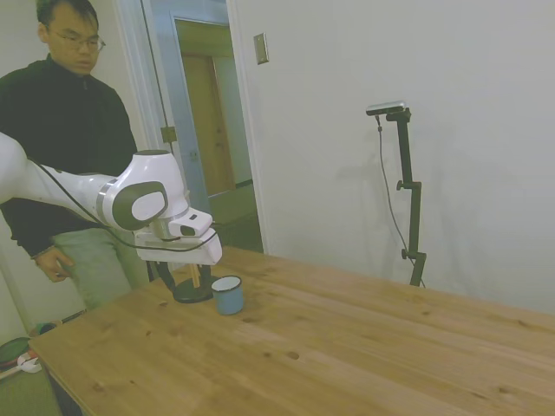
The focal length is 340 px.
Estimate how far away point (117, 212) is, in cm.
58.7
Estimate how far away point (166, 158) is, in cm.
66.5
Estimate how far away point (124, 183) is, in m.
0.605
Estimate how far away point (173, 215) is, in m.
0.692
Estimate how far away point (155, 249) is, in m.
0.762
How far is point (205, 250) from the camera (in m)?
0.726
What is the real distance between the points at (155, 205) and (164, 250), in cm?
15.9
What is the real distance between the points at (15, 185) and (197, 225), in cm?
31.3
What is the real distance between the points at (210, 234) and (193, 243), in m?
0.041
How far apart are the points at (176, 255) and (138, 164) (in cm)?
22.3
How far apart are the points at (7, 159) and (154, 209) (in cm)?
23.8
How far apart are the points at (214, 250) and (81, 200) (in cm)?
26.7
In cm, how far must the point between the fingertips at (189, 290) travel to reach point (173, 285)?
4.1
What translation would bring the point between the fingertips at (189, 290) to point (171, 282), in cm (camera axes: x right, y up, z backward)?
-4.2, 2.0, 0.4
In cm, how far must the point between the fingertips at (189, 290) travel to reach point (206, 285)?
5.5
